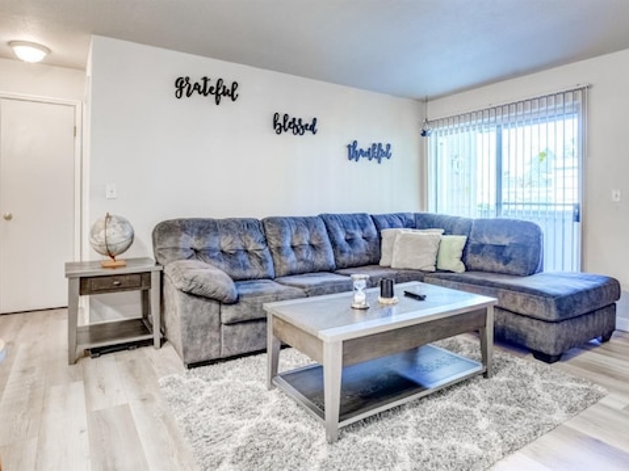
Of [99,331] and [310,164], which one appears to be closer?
[99,331]

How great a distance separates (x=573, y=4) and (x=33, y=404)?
3.95 m

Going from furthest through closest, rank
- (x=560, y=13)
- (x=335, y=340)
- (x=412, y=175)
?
1. (x=412, y=175)
2. (x=560, y=13)
3. (x=335, y=340)

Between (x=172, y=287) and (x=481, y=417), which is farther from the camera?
(x=172, y=287)

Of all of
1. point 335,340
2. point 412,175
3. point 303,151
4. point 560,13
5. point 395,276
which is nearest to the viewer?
point 335,340

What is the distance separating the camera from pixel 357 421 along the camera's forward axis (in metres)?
2.00

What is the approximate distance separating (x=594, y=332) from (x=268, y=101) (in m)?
3.37

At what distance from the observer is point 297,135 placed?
14.1ft

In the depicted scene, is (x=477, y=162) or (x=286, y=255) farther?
(x=477, y=162)

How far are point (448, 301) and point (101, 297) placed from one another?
9.08ft

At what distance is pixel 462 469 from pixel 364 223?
9.45ft

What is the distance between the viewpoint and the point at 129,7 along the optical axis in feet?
9.20

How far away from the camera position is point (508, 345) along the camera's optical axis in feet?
10.3

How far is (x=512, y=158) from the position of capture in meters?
4.22

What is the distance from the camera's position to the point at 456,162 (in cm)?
486

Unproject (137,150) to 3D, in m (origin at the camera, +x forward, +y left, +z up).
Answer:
(3.49, 1.45, 0.70)

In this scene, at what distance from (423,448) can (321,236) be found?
237 centimetres

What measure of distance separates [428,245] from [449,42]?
174 centimetres

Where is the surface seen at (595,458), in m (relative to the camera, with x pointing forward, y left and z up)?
(1.74, -1.18, -0.94)

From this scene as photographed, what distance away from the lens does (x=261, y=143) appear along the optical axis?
4.07 metres

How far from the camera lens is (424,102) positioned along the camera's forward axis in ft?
17.1

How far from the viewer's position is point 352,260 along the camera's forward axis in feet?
13.3

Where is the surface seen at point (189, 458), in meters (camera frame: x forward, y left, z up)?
(1.77, 0.52, -0.93)
